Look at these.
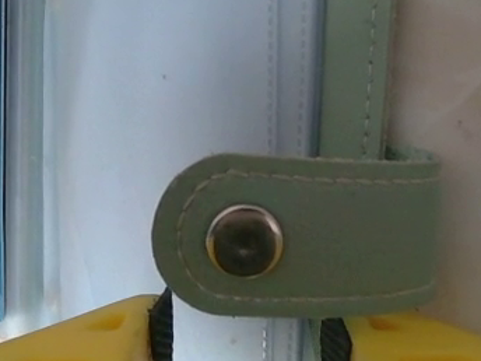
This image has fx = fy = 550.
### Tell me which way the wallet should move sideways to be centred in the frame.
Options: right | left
right

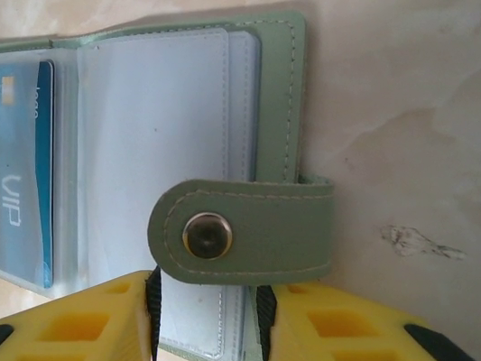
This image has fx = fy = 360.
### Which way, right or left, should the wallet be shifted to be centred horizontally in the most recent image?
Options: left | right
right

